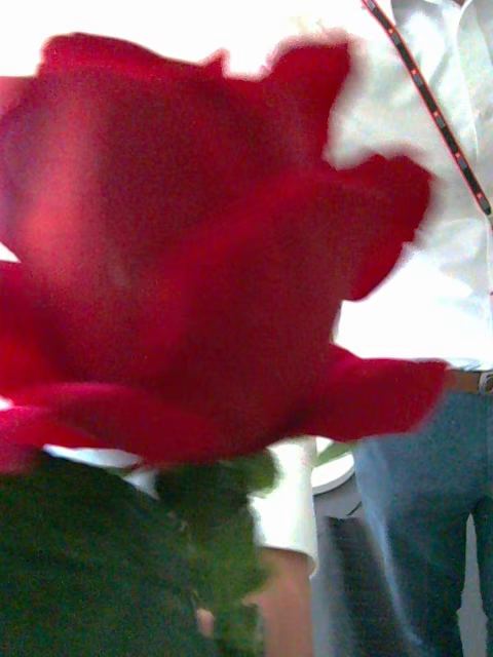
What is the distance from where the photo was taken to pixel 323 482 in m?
1.73

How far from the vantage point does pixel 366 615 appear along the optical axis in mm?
1198

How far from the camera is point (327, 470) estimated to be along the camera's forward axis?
1801mm

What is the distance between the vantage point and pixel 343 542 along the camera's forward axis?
1465mm

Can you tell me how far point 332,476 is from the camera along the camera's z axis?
1.76m
